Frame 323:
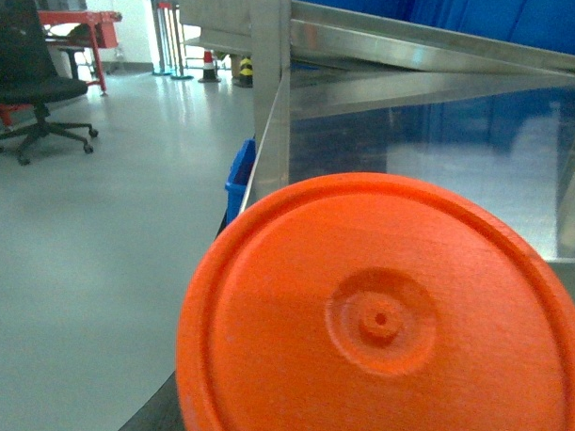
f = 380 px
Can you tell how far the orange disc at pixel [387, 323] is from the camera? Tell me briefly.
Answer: I'd say 6.9 cm.
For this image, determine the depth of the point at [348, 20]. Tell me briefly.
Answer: 66.7 cm.
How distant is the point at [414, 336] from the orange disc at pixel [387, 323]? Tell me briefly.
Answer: That's roughly 0.6 cm.
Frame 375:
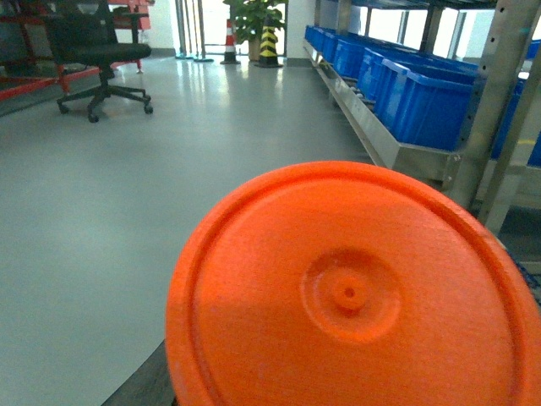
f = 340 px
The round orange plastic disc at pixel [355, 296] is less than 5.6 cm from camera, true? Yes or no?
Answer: no
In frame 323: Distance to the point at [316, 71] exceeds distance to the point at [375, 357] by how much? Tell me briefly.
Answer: By about 56.4 cm.
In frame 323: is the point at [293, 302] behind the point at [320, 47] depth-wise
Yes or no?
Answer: no
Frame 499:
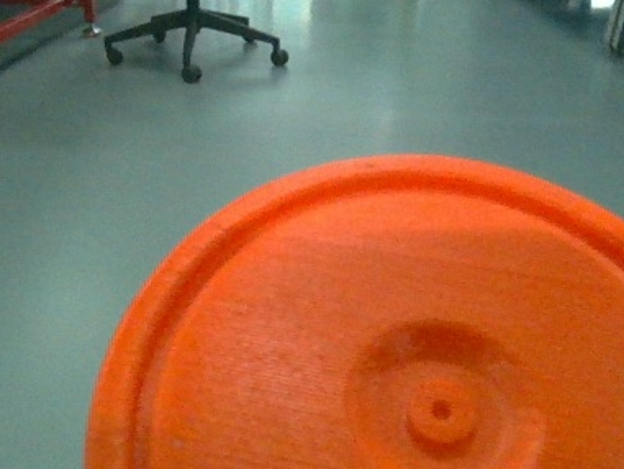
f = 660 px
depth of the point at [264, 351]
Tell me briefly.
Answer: The camera is 7.8 cm from the point at [264, 351].
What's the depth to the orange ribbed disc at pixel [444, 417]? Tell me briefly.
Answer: Around 7.2 cm.
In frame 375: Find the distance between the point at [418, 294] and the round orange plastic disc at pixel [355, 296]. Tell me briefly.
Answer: Best guess: 1.3 cm.
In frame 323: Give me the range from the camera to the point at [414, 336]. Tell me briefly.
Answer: The camera is 6.9 cm from the point at [414, 336].
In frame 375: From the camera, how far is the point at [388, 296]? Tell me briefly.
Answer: Approximately 7.3 cm.
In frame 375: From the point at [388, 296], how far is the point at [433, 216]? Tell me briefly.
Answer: Best guess: 2.0 cm.
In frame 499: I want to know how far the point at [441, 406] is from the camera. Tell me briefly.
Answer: It's roughly 7.3 cm from the lens.
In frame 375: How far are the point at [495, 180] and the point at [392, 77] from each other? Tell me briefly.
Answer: Somewhere around 42.0 cm.
